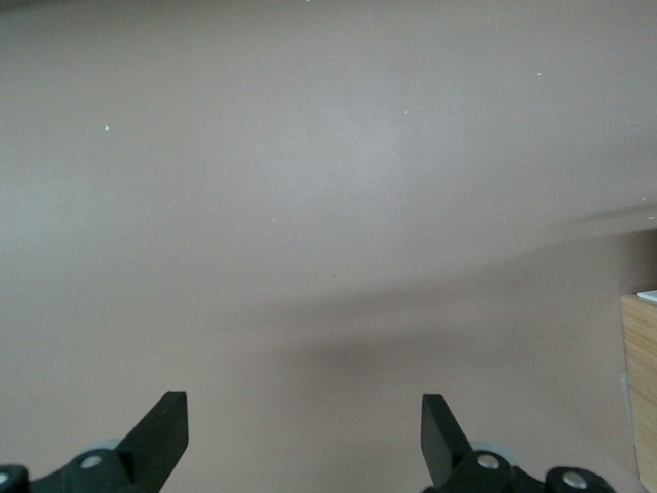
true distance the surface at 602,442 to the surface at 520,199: 35.0 centimeters
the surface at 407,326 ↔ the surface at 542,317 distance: 17.8 centimeters
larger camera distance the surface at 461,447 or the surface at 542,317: the surface at 542,317
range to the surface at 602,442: 53.6 centimeters
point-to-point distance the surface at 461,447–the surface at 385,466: 51.7 centimeters
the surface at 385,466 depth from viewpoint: 56.4 centimeters
